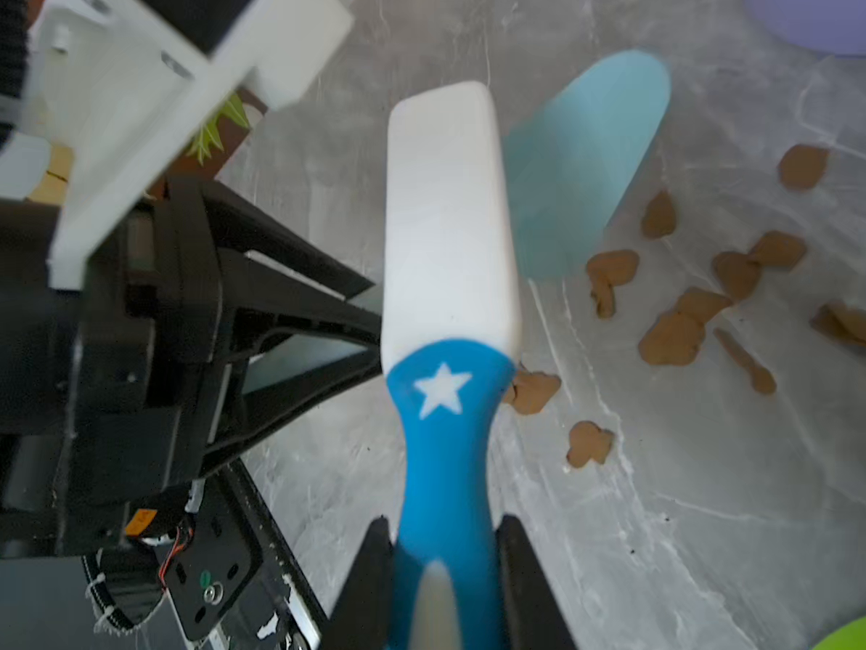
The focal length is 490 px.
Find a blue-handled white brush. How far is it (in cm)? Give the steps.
Pixel: (451, 313)
Endpoints: (391, 393), (503, 394)
Span in the image = sqrt((503 - 391)^2 + (394 - 393)^2) = 112 px
True span ≈ 2.4 cm
Depth = focal length * true span / span in the image = 490 * 2.4 / 112 = 10.5 cm
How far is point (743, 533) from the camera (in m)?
0.24
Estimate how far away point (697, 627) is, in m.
0.23
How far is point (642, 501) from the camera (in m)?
0.26
